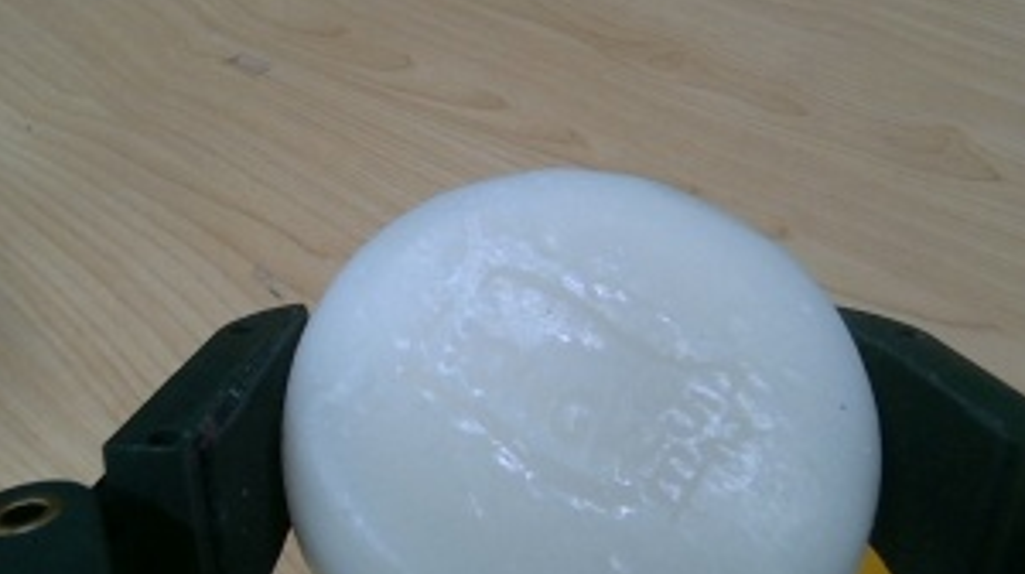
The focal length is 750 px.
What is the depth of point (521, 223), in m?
0.083
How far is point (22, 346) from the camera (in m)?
0.239
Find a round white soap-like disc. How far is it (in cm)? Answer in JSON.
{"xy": [585, 432], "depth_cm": 7.3}
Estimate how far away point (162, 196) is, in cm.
27.4
